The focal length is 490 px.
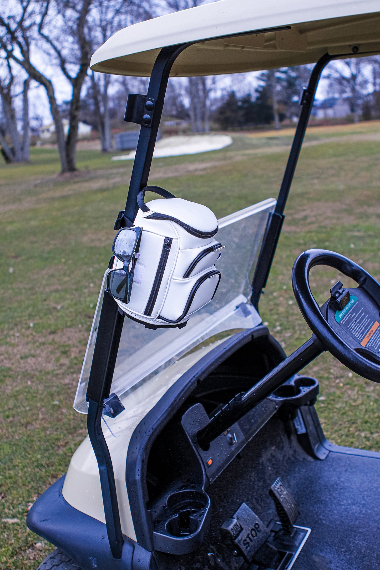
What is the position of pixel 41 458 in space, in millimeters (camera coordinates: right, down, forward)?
(-842, 986, 2770)

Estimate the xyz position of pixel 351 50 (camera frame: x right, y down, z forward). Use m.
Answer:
(0.55, -0.79, 1.66)

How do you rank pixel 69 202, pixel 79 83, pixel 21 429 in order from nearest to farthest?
pixel 21 429 < pixel 69 202 < pixel 79 83

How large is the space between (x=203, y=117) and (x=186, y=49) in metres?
37.1

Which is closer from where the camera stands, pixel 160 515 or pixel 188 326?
pixel 160 515

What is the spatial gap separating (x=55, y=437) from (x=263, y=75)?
36.7 meters

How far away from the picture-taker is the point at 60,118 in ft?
52.7

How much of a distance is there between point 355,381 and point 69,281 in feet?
12.8

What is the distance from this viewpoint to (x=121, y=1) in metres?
15.8

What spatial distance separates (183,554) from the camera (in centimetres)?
127

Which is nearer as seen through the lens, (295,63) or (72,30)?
(295,63)

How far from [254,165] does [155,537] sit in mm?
13650

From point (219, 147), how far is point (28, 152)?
16.5m

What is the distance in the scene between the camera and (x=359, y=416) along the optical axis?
2.96 m

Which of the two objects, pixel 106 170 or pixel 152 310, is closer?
pixel 152 310

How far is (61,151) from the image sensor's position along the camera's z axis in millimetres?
16531

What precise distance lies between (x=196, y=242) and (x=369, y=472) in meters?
1.28

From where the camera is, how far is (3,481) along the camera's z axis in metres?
2.60

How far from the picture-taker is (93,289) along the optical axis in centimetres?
573

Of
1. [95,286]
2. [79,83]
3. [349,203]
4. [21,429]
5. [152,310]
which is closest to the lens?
[152,310]

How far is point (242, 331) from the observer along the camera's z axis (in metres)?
1.74

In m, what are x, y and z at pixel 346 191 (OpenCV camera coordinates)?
(3.25, -1.94, 10.12)

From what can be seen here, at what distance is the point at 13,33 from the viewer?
14.2m
